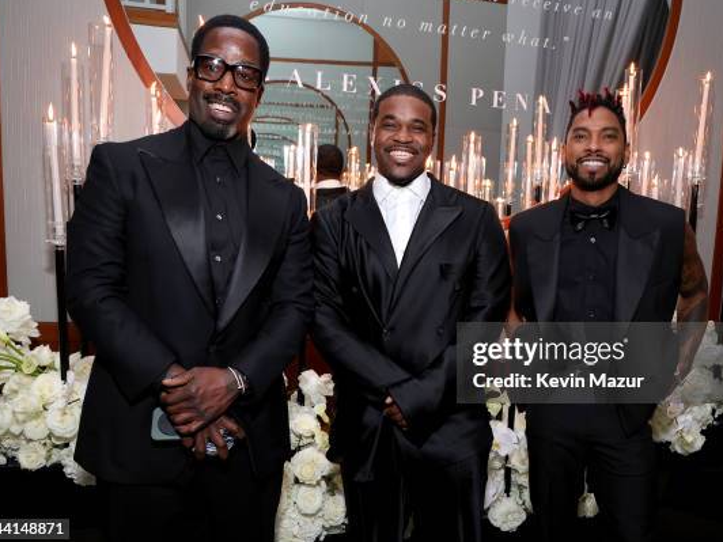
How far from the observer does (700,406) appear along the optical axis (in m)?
2.46

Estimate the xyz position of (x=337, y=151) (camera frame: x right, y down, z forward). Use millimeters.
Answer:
(-147, -745, 3953)

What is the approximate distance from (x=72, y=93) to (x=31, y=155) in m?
1.56

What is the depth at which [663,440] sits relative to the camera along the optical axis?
2.40 m

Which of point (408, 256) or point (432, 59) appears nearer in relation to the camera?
point (408, 256)

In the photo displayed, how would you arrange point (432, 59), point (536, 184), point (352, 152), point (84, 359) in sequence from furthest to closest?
1. point (432, 59)
2. point (352, 152)
3. point (536, 184)
4. point (84, 359)

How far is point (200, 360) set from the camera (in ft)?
4.96

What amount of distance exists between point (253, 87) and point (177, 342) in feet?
2.09

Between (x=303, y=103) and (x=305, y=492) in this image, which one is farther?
(x=303, y=103)

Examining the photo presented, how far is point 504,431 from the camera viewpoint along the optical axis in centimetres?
230

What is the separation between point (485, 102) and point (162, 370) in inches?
199

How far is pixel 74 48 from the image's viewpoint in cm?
199

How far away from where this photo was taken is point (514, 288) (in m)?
2.01

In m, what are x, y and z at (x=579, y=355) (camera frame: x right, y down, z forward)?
(0.66, 0.26, 1.90)

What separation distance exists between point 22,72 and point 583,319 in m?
3.09

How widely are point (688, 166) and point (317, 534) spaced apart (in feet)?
7.68

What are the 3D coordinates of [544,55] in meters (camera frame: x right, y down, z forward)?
(1.61, -1.90, 5.53)

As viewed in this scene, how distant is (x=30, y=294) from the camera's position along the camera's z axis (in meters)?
3.55

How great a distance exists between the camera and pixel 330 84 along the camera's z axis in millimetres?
5713

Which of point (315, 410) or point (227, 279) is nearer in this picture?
point (227, 279)

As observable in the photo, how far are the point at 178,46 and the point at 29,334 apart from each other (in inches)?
88.0

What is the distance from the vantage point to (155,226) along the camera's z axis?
4.80 ft

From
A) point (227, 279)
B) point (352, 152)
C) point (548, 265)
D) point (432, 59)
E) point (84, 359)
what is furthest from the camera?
point (432, 59)
